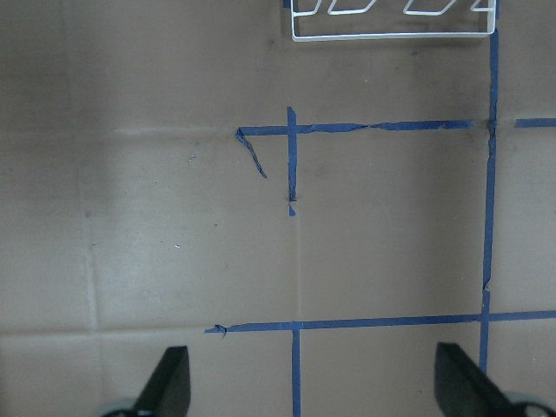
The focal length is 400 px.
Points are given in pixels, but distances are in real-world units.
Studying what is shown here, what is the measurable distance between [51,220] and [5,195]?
0.195 feet

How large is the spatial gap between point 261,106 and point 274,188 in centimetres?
9.6

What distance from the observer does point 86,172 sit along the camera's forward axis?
47.1cm

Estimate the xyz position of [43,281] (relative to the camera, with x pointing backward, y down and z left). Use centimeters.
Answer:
(-48.7, 8.9, 28.5)

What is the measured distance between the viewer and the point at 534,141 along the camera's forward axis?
18.91 inches

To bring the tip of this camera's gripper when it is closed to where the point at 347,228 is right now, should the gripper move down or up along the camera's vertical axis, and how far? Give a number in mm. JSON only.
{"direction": "up", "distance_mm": 33}

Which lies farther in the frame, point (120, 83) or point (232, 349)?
point (232, 349)

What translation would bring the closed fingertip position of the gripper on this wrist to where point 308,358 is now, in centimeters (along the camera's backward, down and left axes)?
(-34.8, 13.1, -2.5)

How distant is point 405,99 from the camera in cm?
47.0

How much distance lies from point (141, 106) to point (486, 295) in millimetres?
476

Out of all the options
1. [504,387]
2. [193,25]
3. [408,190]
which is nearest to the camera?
[193,25]

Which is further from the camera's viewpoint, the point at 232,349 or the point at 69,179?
the point at 232,349

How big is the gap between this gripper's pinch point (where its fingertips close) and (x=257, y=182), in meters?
0.332

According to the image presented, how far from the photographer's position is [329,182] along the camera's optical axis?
0.480 meters

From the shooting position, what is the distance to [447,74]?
46.8 cm

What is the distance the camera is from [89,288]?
49.0 cm

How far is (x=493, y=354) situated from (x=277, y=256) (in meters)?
0.305

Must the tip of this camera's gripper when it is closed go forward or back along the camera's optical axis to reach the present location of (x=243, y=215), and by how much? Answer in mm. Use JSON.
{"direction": "forward", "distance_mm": 323}

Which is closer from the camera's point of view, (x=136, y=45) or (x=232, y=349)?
(x=136, y=45)

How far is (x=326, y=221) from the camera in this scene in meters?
0.487

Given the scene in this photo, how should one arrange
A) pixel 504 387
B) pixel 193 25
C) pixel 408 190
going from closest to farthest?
pixel 193 25
pixel 408 190
pixel 504 387

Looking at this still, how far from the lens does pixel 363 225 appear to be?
488 millimetres

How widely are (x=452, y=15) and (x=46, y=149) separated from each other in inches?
19.30

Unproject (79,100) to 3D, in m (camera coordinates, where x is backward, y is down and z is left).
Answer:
(-0.461, -0.124, 0.229)

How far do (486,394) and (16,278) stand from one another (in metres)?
0.531

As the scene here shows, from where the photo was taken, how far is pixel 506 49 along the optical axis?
466 millimetres

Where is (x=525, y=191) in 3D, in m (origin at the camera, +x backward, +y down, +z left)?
(-0.488, -0.021, -0.297)
